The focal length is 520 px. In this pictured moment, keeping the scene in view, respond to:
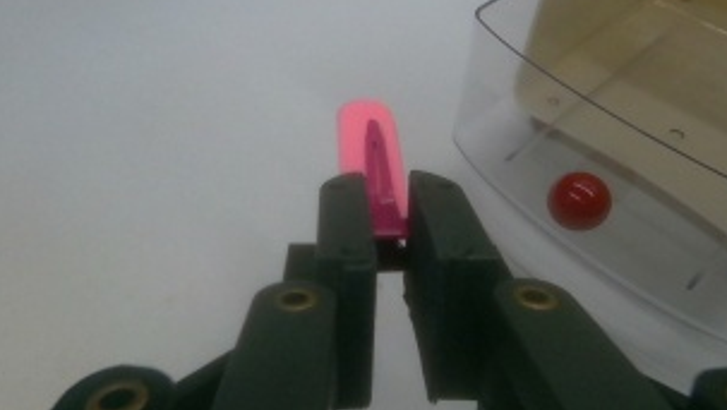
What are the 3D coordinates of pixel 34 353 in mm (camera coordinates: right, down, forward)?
(-118, 54, 184)

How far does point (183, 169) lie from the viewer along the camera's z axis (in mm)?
234

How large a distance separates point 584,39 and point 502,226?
0.106m

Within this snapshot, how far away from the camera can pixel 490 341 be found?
74mm

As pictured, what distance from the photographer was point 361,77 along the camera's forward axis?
0.889 feet

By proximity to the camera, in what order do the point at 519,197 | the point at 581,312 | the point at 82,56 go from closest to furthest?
the point at 581,312 < the point at 519,197 < the point at 82,56

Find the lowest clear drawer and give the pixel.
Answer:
[673,133]

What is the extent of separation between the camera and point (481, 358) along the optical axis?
0.256 ft

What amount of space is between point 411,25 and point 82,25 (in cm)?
19.4

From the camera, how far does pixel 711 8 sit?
10.46 inches

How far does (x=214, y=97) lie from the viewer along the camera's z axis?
0.262 meters

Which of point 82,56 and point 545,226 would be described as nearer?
point 545,226

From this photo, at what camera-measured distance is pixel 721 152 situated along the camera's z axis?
21.9 cm

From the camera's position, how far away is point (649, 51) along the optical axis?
0.254 metres

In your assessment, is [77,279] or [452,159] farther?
[452,159]

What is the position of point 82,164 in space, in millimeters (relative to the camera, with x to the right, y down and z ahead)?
(-130, -19, 235)

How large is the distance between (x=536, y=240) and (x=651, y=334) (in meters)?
0.051

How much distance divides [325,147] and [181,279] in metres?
0.087
